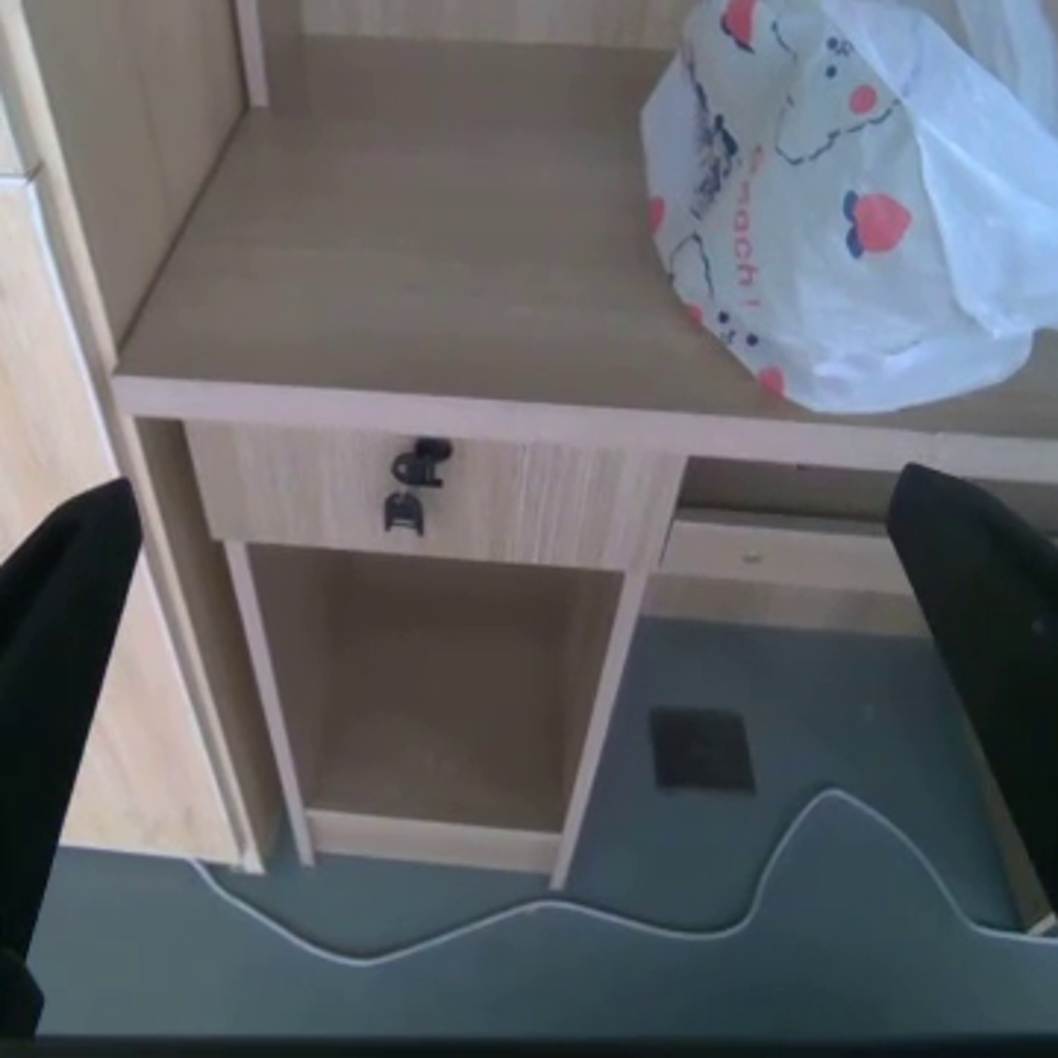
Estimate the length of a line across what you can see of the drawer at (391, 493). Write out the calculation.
True size ≈ 28.4 cm
Opposite edges: (200, 480), (672, 513)
Size in pixels = √((672 − 200)² + (513 − 480)²) = 473 px
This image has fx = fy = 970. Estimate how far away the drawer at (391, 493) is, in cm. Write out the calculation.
Distance from the camera = focal length × true size / size in pixels = 970 × 28.4 / 473 = 58.2 cm
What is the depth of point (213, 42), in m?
0.635
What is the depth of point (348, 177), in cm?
64.7
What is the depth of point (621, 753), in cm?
110.3
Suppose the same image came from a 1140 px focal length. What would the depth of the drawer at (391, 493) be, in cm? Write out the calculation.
Distance from the camera = focal length × true size / size in pixels = 1140 × 28.4 / 473 = 68.4 cm
